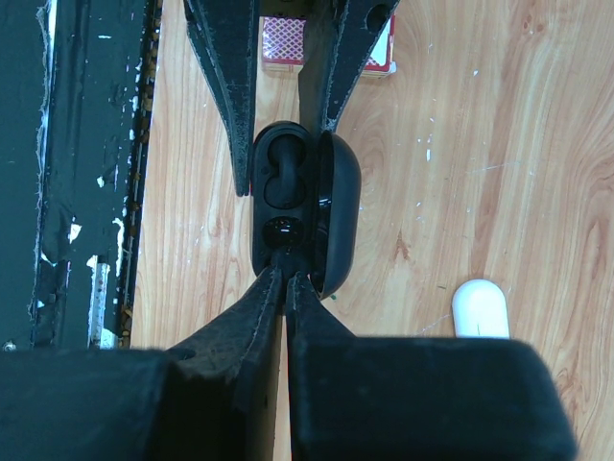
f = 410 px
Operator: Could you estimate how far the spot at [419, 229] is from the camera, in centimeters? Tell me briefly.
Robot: 32.4 centimeters from the camera.
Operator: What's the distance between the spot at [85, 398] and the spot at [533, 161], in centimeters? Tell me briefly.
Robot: Looks like 35.5 centimeters.
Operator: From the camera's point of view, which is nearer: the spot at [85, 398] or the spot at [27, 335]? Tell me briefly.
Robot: Going with the spot at [85, 398].
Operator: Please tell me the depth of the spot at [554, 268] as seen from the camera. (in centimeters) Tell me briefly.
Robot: I'd estimate 33.3 centimeters.
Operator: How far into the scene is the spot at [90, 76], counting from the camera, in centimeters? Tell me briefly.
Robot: I'd estimate 29.6 centimeters.
